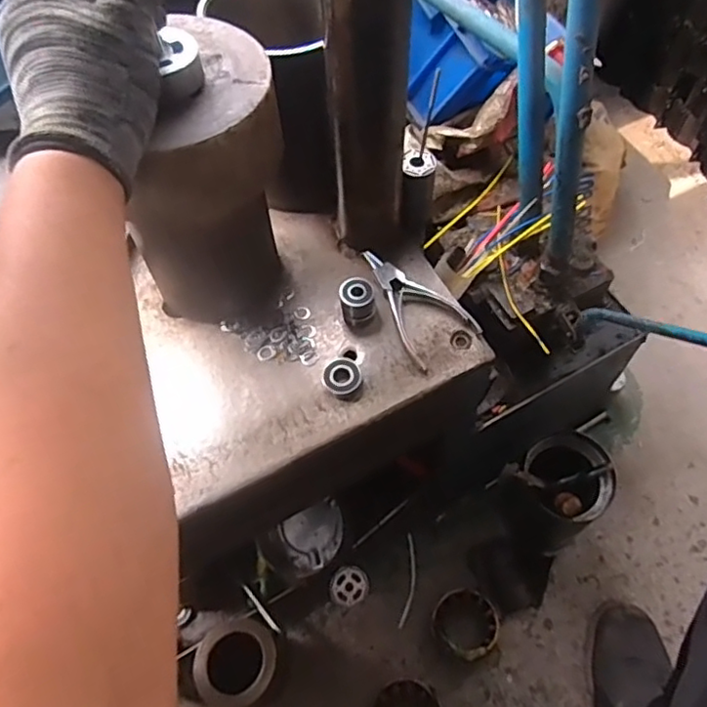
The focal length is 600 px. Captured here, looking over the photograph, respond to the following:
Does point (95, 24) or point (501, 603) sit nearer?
point (95, 24)

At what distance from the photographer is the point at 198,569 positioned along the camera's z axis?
33.30 inches

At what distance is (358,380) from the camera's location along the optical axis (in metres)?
0.53

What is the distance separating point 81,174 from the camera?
0.986 ft

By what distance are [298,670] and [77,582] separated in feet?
2.33

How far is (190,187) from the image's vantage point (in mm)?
398

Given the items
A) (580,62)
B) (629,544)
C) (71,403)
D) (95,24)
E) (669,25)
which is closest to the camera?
(71,403)

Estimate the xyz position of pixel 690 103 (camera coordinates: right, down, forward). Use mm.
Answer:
(745, -551, 1220)

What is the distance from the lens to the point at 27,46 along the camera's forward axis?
31.6 cm

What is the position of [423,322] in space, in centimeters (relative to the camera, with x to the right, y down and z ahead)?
(6.7, -3.0, 56.3)

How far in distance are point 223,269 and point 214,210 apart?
0.08 meters

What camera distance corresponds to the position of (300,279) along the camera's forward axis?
0.59 meters

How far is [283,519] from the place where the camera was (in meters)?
0.86

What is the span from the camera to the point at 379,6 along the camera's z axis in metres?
0.39

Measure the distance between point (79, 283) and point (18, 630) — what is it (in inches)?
5.75

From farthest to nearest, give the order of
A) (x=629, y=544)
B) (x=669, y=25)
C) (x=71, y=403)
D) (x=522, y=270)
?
(x=669, y=25)
(x=629, y=544)
(x=522, y=270)
(x=71, y=403)

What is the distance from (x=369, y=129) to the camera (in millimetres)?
485

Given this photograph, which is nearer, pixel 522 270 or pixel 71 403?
pixel 71 403

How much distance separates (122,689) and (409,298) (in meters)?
0.42

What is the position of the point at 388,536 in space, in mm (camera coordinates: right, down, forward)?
(54, 259, 886)

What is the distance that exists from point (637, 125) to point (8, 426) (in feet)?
4.92

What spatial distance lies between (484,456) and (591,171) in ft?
1.76
